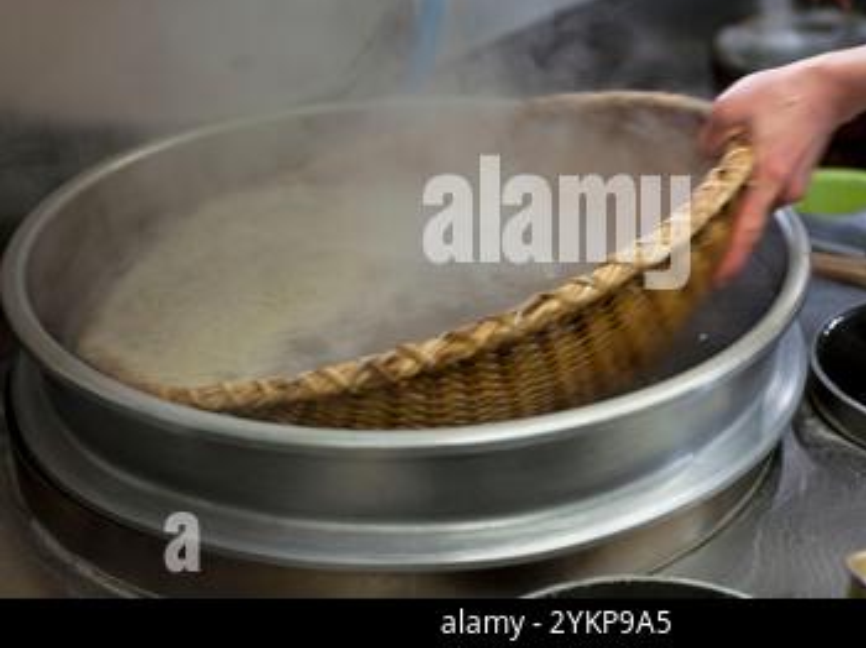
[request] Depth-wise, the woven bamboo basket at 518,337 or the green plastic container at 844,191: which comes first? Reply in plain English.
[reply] The woven bamboo basket is closest.
